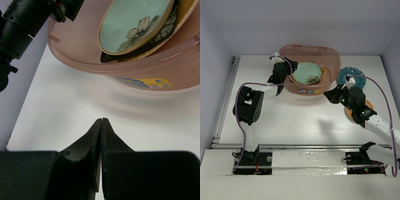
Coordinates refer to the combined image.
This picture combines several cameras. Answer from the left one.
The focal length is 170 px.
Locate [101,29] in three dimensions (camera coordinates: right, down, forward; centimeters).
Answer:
(0.5, -16.5, 38.8)

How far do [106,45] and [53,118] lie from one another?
11.70 inches

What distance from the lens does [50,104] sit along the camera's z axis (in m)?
0.567

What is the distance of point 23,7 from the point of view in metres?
0.262

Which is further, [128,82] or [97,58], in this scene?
[97,58]

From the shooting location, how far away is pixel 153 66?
0.587ft

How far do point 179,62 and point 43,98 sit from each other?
0.511 m

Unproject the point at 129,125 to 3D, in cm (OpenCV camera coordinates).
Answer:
(6.4, 5.4, 35.0)

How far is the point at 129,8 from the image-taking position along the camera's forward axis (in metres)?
0.367

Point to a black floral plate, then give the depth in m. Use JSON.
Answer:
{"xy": [163, 29], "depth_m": 0.266}

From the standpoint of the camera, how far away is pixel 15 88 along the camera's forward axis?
0.725 m

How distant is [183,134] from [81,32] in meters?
0.335

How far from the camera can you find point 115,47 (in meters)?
0.343

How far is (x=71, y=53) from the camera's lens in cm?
34.9

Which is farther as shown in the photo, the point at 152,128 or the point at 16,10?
the point at 152,128

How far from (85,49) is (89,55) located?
0.018 metres

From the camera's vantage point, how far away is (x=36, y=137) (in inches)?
22.06

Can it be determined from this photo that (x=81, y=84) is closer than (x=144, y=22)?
No
